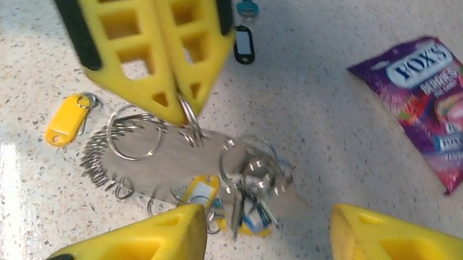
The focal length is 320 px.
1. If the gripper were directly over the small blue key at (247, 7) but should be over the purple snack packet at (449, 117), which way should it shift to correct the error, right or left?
right
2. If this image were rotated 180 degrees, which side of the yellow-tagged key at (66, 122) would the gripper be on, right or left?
left
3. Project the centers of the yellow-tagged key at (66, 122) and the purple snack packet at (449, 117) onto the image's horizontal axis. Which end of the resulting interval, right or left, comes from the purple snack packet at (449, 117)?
right
